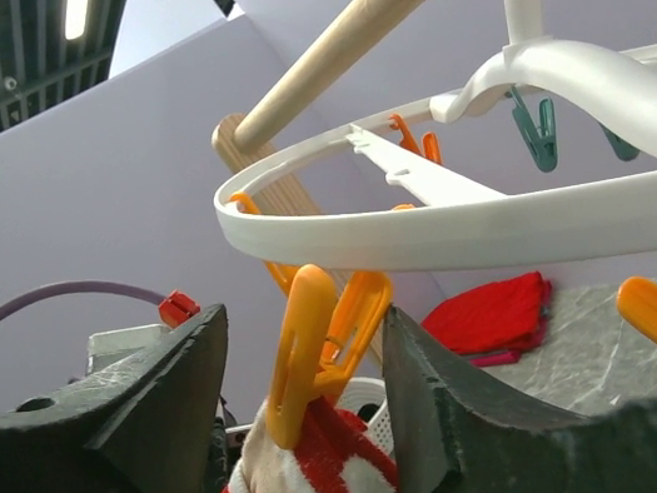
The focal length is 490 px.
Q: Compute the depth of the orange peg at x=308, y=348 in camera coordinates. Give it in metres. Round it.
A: Approx. 0.13 m
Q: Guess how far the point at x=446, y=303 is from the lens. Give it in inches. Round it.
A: Approx. 46 in
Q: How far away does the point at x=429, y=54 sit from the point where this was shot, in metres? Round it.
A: Approx. 0.93 m
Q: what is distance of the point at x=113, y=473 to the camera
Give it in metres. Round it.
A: Approx. 0.07 m
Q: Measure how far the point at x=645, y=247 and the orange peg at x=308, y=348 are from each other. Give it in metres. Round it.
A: Approx. 0.08 m
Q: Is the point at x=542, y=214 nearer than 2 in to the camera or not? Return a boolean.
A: False
